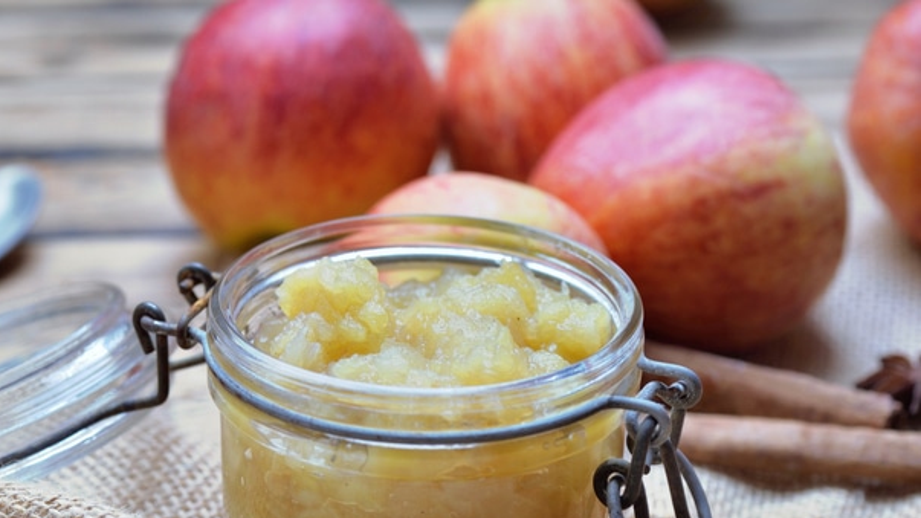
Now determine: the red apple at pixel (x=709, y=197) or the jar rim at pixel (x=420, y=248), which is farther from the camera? the red apple
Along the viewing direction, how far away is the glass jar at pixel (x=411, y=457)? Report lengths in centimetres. 34.1 cm
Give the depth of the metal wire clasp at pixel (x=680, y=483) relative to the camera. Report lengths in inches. 13.7 in
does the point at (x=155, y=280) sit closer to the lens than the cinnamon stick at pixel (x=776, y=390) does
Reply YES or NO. NO
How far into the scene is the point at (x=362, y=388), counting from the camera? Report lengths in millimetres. 338 mm
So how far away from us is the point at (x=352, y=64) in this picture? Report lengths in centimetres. 53.6 cm
